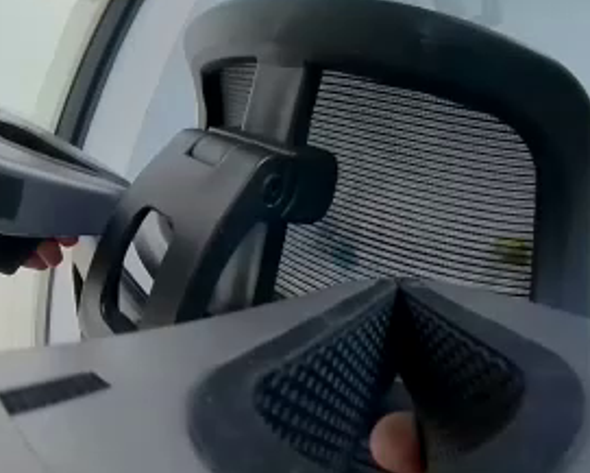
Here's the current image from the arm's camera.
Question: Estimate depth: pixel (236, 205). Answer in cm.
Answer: 12.9

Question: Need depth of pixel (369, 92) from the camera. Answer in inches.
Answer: 5.4

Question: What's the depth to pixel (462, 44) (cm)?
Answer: 9.6

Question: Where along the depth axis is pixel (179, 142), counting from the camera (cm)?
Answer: 15.5

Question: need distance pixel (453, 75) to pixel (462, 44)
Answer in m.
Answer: 0.013

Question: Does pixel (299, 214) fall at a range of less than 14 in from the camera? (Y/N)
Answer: Y

